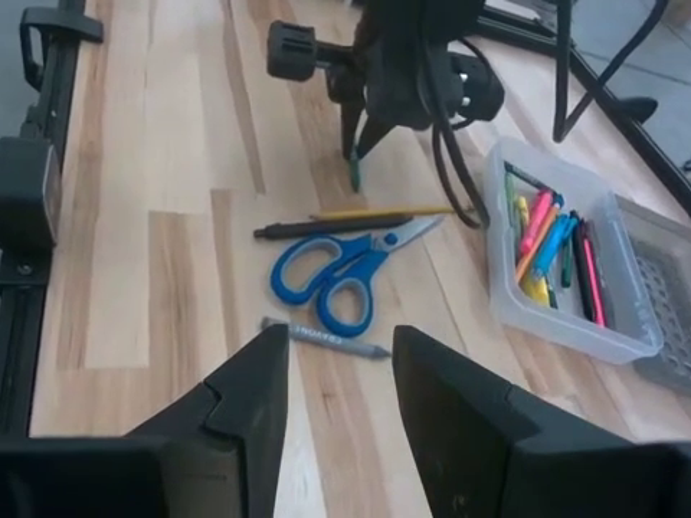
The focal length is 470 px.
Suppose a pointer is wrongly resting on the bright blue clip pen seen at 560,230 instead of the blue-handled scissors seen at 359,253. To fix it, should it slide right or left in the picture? Left.
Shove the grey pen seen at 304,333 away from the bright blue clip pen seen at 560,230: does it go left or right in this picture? Left.
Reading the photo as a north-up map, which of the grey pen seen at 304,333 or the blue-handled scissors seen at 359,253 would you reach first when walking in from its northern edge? The blue-handled scissors.
